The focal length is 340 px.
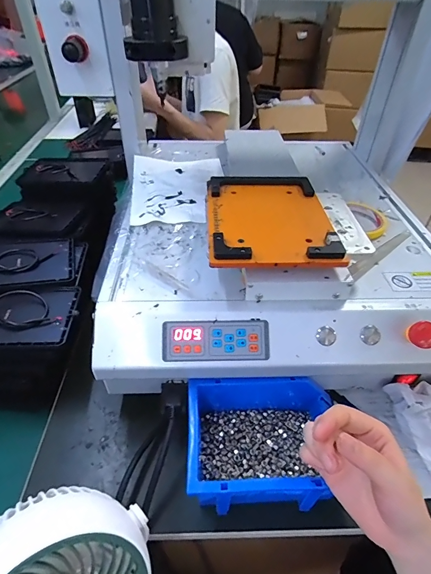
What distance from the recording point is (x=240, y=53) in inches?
93.35

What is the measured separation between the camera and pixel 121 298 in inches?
15.16

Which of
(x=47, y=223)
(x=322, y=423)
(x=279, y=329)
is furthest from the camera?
(x=47, y=223)

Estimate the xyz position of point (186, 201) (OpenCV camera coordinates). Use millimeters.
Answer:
(-47, -139, 543)

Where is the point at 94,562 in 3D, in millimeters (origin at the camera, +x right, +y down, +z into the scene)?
(-88, 201, 245)

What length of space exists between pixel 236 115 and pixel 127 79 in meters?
0.912

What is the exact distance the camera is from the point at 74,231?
0.603m

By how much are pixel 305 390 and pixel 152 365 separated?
8.13 inches

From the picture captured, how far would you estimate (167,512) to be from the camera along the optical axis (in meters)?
0.355

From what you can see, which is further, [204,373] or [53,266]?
[53,266]

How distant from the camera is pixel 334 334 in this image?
0.376 meters

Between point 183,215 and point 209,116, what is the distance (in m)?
0.897

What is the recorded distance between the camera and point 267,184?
500 mm

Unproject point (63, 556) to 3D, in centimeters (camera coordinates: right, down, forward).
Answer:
(-10.5, 18.7, 23.3)

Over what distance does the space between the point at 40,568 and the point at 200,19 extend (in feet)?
1.970

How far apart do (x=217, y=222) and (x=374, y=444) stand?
286mm

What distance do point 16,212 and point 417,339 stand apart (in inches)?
27.75

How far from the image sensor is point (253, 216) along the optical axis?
0.436m

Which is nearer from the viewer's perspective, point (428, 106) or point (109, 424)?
point (109, 424)

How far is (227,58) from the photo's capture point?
1.204 meters

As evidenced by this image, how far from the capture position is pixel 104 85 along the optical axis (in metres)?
0.578

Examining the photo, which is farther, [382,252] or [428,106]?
[428,106]

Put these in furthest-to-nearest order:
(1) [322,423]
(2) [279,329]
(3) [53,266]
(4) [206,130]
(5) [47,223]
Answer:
(4) [206,130], (5) [47,223], (3) [53,266], (2) [279,329], (1) [322,423]
